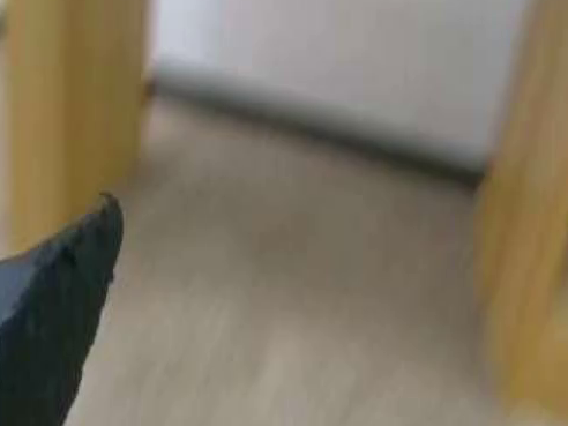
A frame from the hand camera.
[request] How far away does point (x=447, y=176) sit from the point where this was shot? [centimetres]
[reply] It's roughly 123 centimetres from the lens.
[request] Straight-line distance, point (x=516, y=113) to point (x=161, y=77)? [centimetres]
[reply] Close to 80 centimetres.
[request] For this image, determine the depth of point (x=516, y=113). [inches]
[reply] Approximately 33 inches.
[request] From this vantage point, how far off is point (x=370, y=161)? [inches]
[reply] The camera is 49 inches from point (x=370, y=161).
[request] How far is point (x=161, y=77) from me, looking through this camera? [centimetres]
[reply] Close to 130 centimetres.
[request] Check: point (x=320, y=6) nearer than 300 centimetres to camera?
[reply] yes
